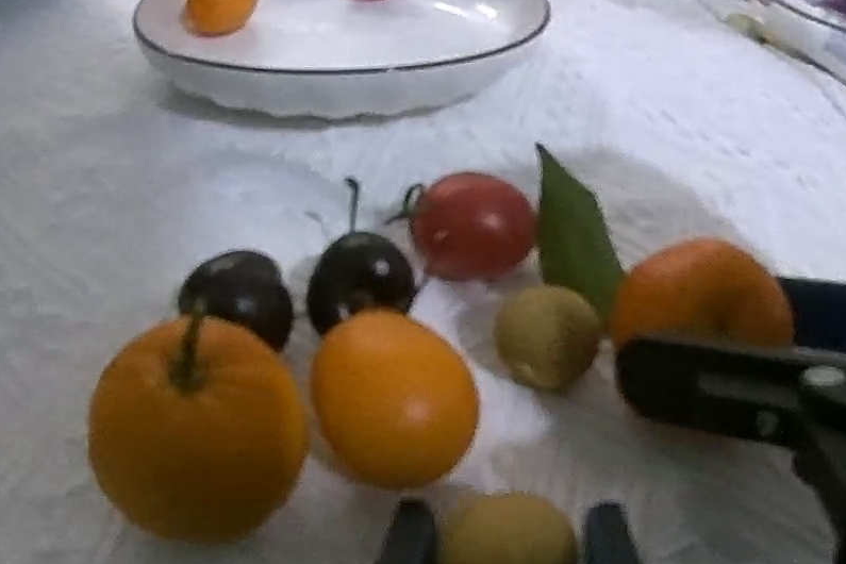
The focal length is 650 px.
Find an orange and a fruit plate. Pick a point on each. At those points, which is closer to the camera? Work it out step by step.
Orange: pixel (393, 391), depth ~ 11.9 cm
Fruit plate: pixel (429, 40), depth ~ 26.4 cm
Depths: 11.9 < 26.4
Closer to the camera: orange
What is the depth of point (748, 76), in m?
0.311
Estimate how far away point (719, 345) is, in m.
0.122
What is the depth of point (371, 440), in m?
0.118
